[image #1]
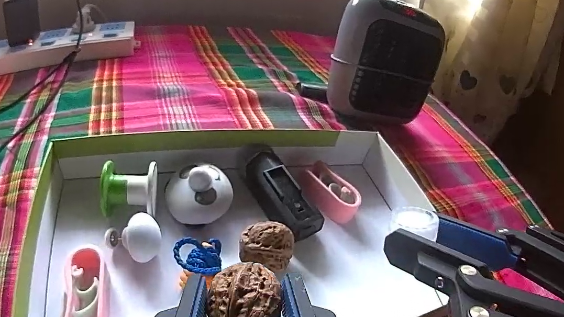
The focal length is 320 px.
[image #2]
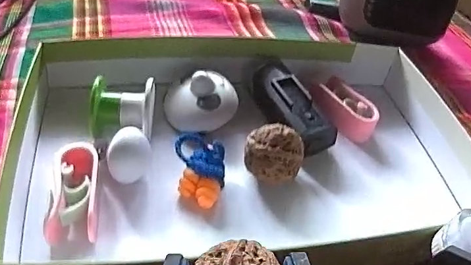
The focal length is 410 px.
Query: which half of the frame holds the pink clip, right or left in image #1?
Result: left
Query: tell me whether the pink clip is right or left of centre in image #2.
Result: right
